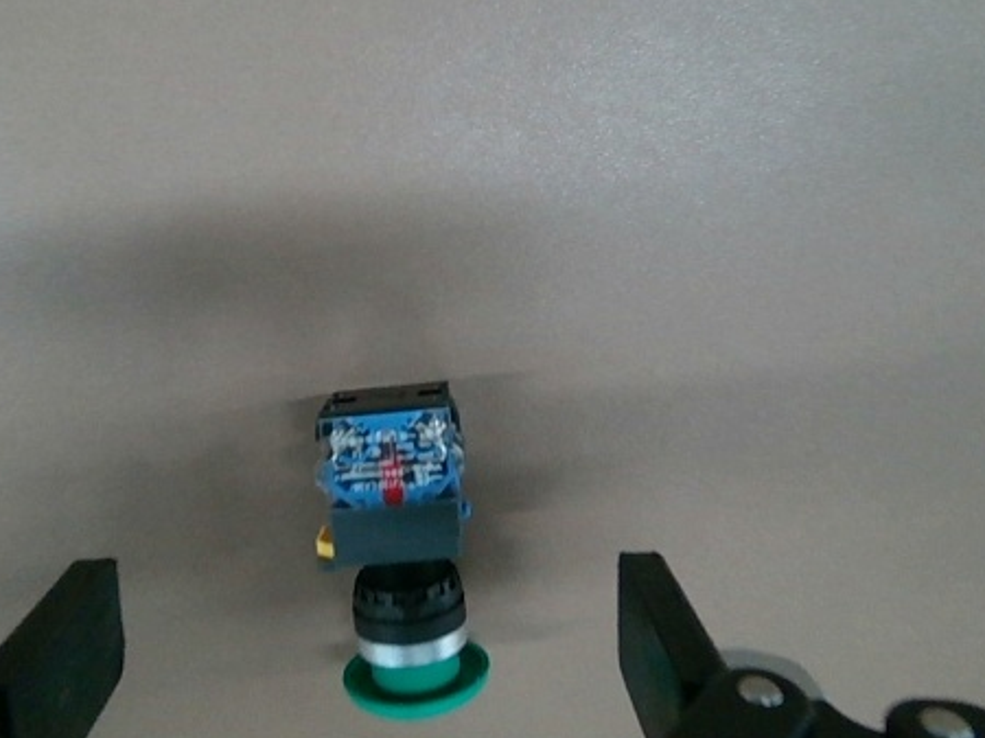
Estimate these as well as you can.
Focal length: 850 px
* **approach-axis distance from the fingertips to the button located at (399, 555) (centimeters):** 3.9
